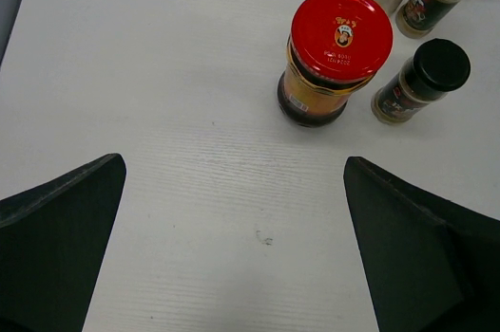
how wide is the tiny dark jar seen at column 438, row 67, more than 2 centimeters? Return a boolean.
true
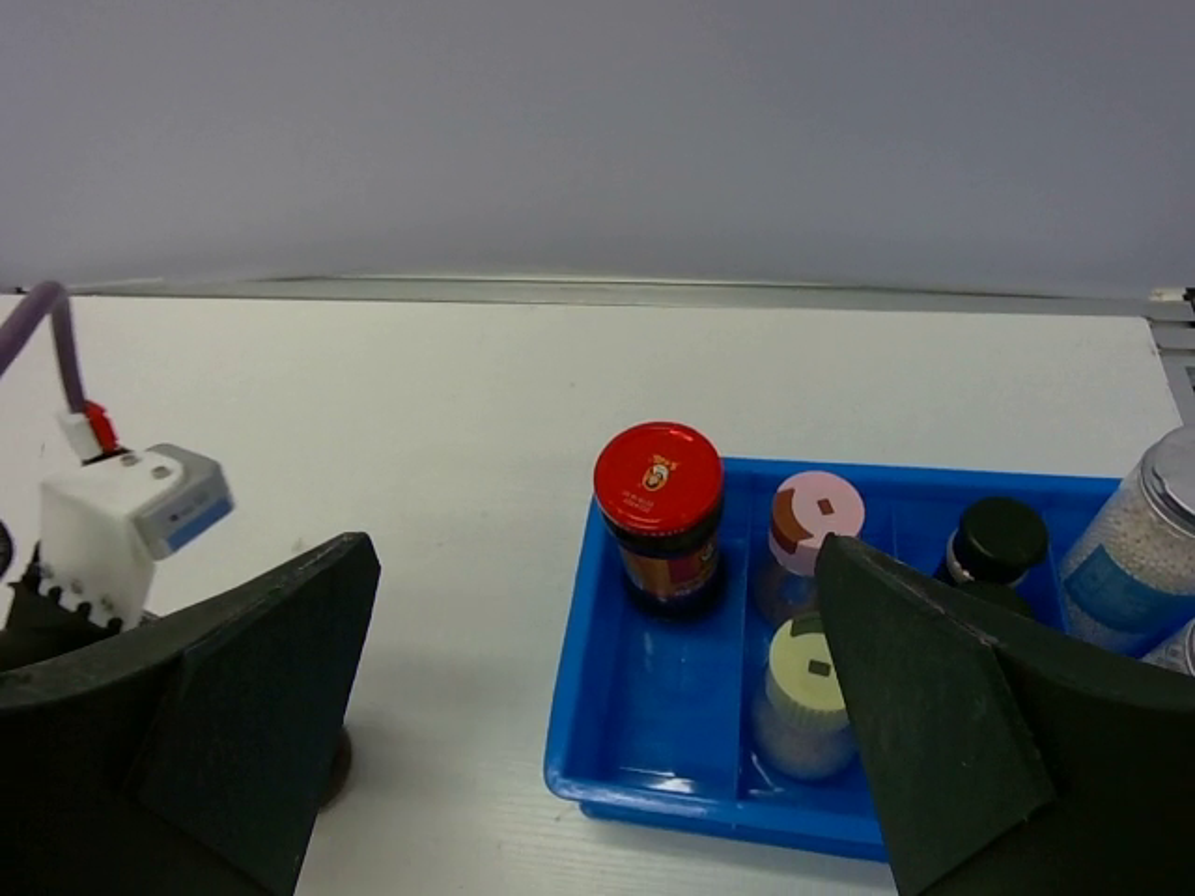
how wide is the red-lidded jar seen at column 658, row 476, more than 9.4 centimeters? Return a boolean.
false
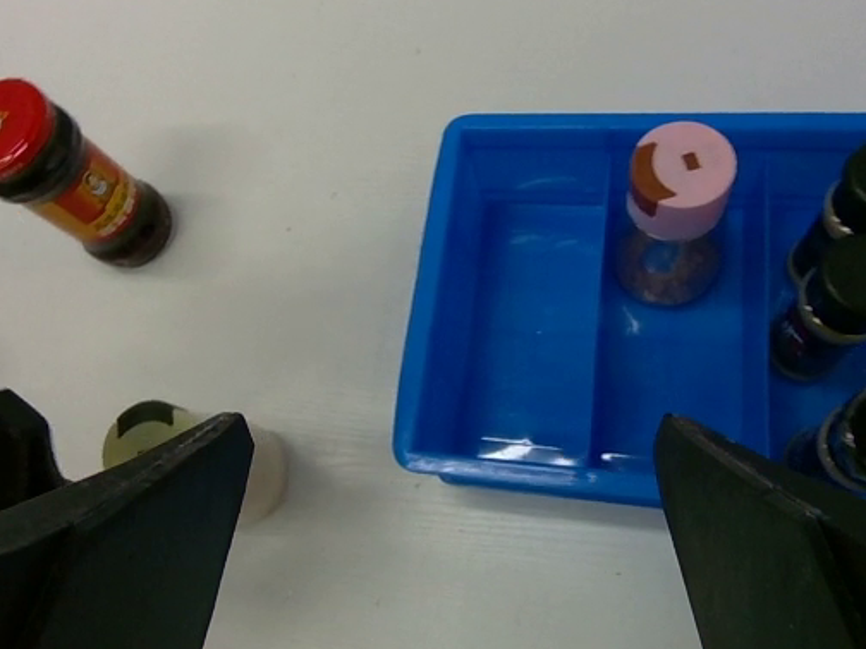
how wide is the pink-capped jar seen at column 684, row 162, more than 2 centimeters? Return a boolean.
true
